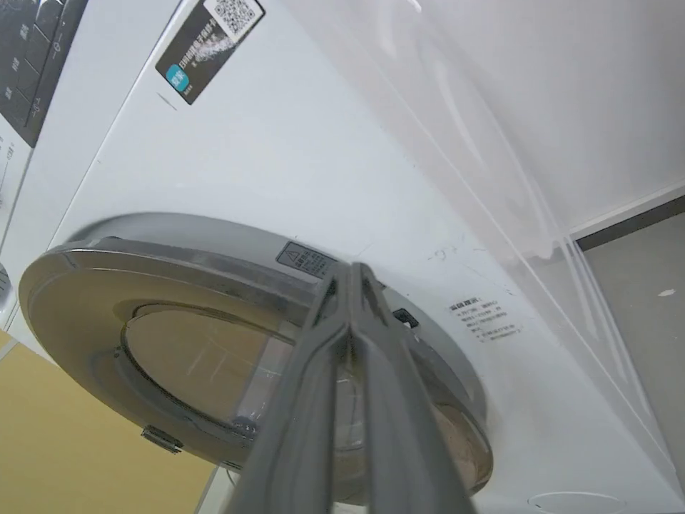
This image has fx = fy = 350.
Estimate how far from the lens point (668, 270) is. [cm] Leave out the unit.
61.6
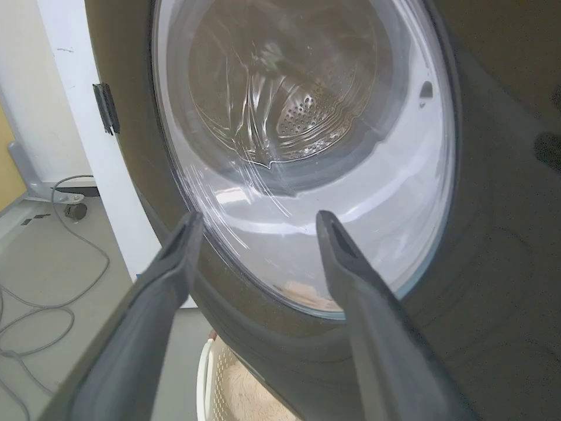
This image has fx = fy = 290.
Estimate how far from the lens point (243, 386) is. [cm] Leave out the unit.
41.7
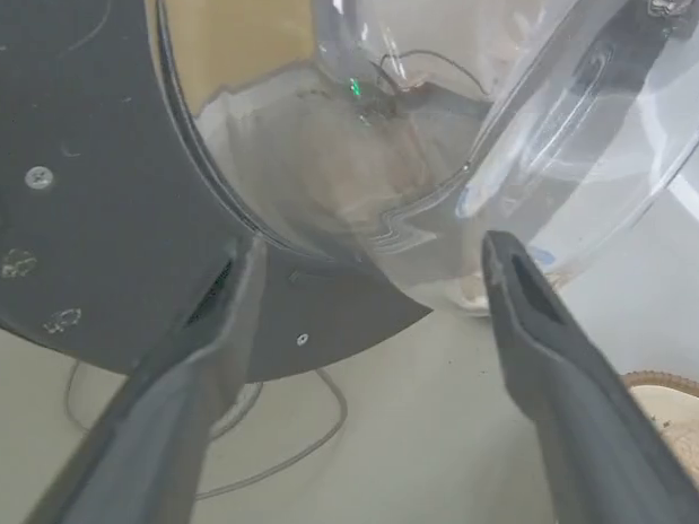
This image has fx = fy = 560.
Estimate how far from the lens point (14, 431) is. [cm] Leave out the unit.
60.3
